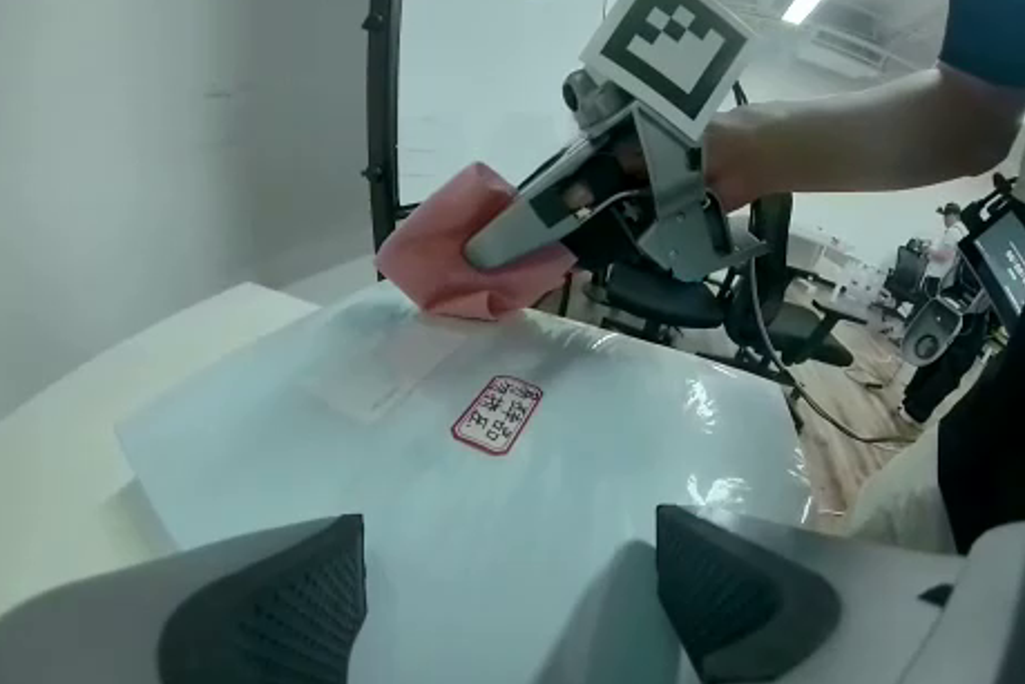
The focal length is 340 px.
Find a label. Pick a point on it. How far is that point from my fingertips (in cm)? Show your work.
Where the fingertips would meet: pixel (534, 509), depth ≈ 11.0 cm
Label: pixel (496, 414), depth ≈ 16.3 cm
Ahead = object depth - fingertip depth = 16.3 - 11.0 = 5.3 cm
Right of the fingertips ≈ -1.5 cm
Down from the fingertips ≈ -2.4 cm
Total distance = √(ahead² + right² + down²) = √(5.3² + (-1.5)² + (-2.4)²) = 6.0 cm
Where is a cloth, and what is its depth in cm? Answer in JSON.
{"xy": [445, 253], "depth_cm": 21.1}
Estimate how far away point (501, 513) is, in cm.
11.8
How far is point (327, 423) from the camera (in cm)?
14.6
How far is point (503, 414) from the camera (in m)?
0.163
